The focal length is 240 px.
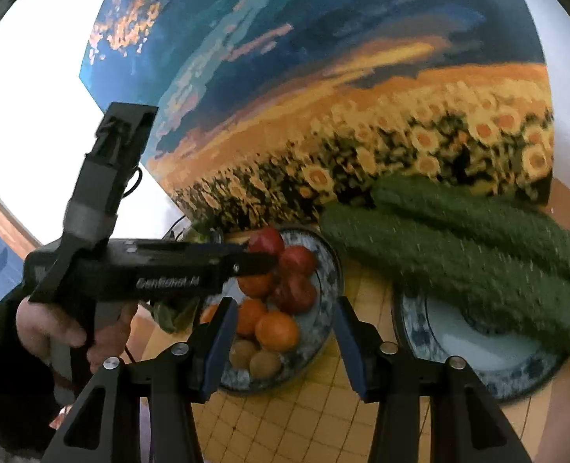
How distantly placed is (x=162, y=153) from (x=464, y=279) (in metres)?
0.354

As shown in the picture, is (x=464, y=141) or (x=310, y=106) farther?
(x=310, y=106)

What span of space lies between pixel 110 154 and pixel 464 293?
0.636 ft

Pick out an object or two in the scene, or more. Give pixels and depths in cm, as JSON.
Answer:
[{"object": "yellow tiled mat", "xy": [297, 420], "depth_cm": 13.4}]

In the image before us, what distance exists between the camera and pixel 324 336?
154 millimetres

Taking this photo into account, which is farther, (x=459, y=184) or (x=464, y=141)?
(x=459, y=184)

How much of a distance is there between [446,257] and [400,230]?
34 millimetres

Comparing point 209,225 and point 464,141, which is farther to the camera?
point 209,225

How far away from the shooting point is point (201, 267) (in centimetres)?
11.7

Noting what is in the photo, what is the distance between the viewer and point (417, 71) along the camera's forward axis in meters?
0.111

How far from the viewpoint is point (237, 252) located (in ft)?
0.540

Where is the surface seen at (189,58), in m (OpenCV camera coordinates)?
(-0.087, -0.160, 0.166)

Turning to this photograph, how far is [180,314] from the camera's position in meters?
0.269

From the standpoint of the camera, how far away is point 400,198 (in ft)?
0.493

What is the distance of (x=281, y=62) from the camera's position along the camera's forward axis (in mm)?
147

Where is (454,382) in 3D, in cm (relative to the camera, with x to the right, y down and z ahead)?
(5.3, 4.7, 5.0)

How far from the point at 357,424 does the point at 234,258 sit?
0.142 metres

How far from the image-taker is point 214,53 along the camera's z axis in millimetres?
156
